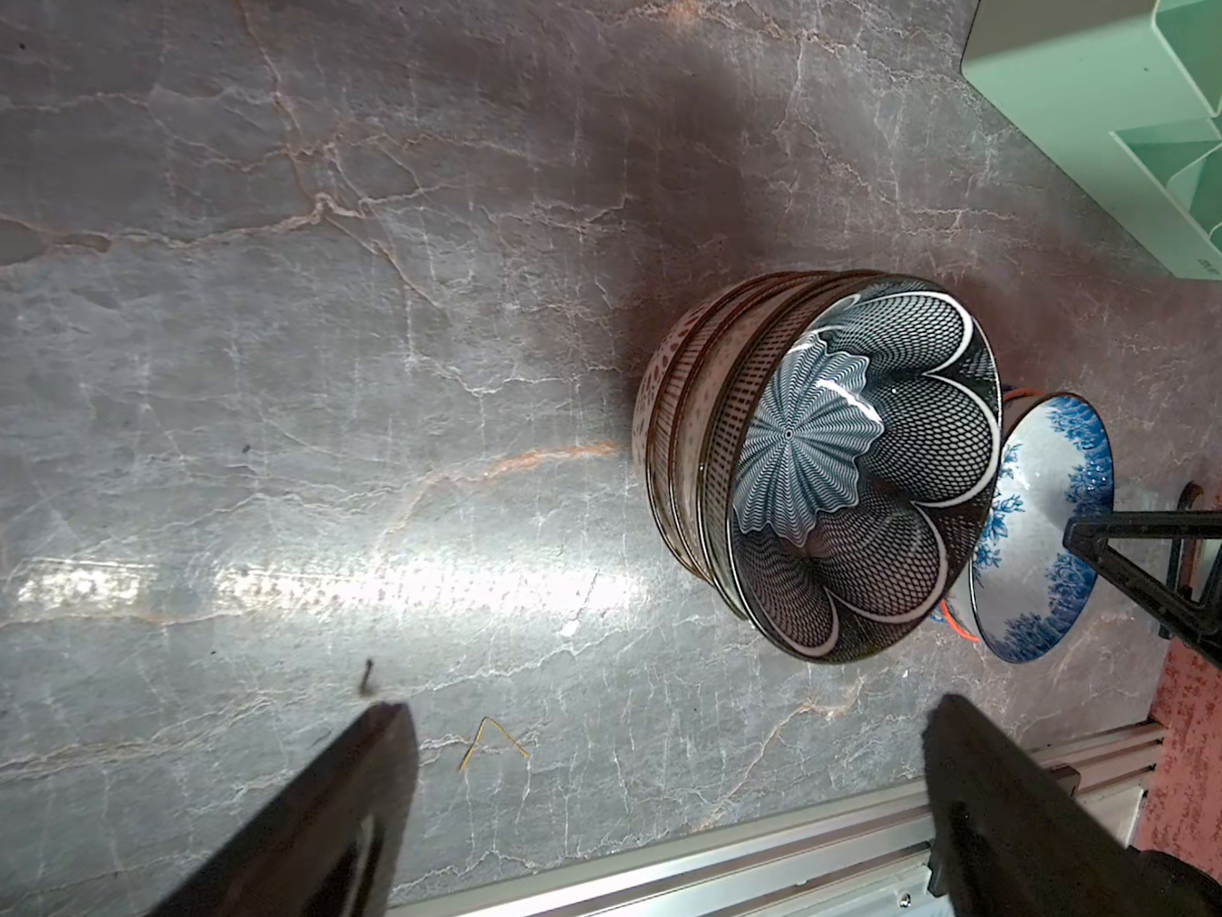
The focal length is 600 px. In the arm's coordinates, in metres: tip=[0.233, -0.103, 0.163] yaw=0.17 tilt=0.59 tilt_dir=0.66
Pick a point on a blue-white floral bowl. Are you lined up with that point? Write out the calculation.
Blue-white floral bowl: pixel (1033, 582)
Spot straight below the gripper: (458, 458)
Error right in the picture ≈ 0.263 m
Error up in the picture ≈ -0.087 m
Picture right, in the arm's axes = (cos(yaw), sin(yaw)) = (cos(0.17), sin(0.17)) = (0.986, 0.169)
Picture up, in the arm's axes = (-sin(yaw), cos(yaw)) = (-0.169, 0.986)
Move = error right × picture right + error up × picture up = 0.263 × (0.986, 0.169) + (-0.087) × (-0.169, 0.986) = (0.274, -0.041) m
New position = tip + move = (0.233, -0.103) + (0.274, -0.041) = (0.507, -0.144) m
Length of the move = √(0.274² + (-0.041)²) = 0.277 m
Lined up (within 0.02 m)? 0.277 ≥ 0.02, so no
